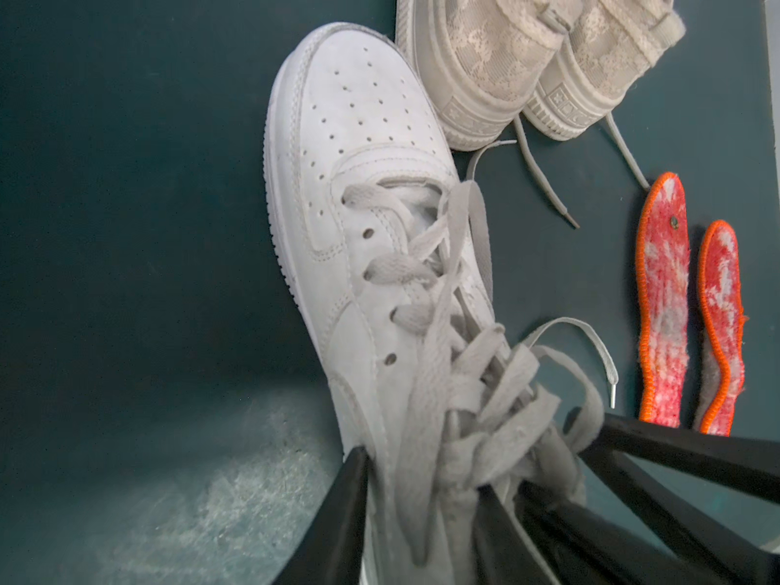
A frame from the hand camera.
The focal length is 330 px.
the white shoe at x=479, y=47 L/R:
right
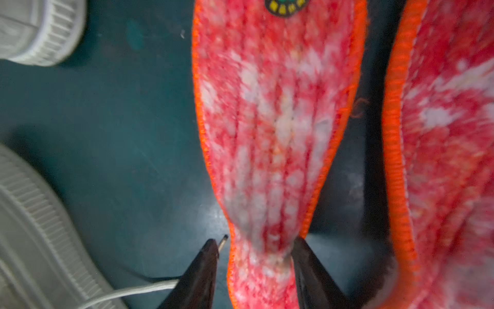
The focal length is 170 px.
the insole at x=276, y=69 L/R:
right
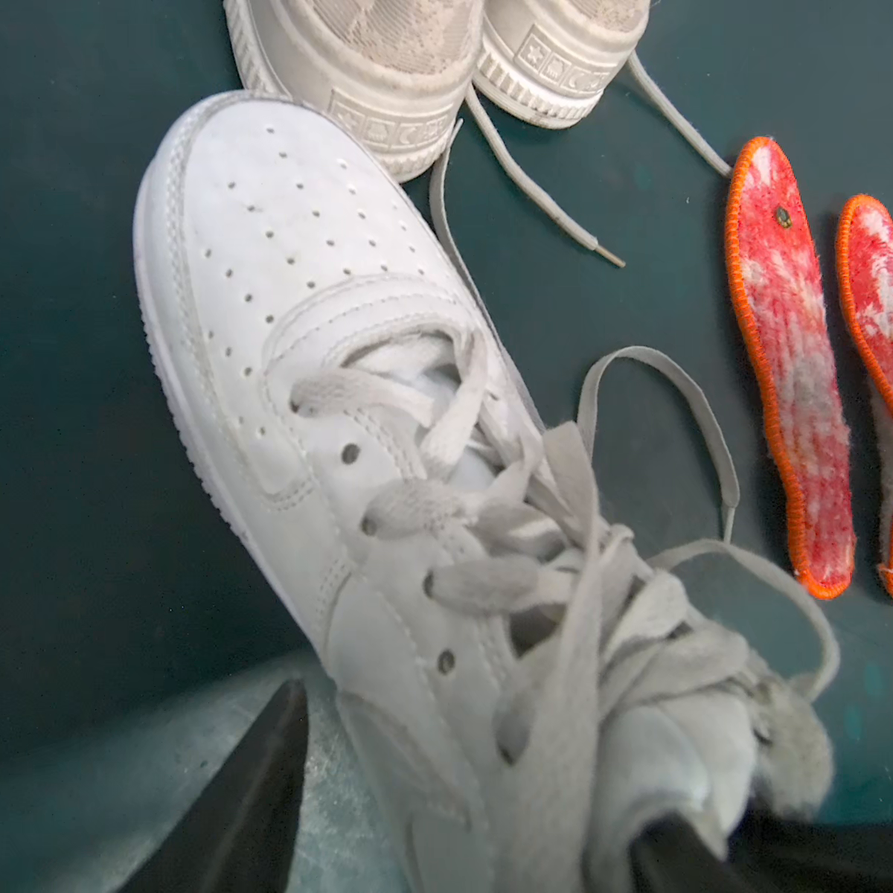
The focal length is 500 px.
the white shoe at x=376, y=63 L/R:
left
